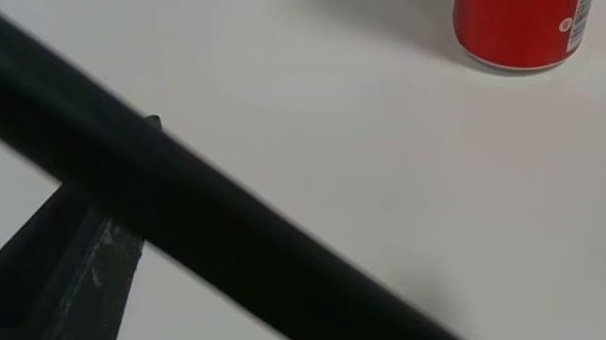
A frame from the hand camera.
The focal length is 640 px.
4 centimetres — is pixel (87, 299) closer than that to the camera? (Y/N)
N.
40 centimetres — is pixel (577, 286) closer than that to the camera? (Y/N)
Y.
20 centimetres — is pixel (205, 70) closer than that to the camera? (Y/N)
N.
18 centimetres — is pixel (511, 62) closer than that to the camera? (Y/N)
N.
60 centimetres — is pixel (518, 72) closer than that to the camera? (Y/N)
Y.
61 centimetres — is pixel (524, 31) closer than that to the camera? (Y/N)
Y.
